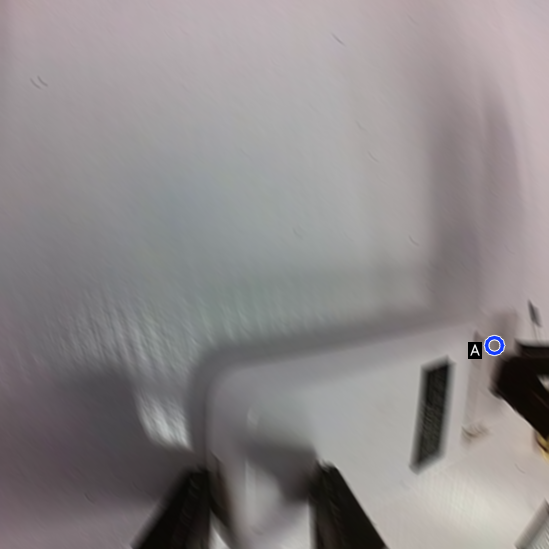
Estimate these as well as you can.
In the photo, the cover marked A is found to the right of the gripper.
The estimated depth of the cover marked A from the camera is 140 millimeters.
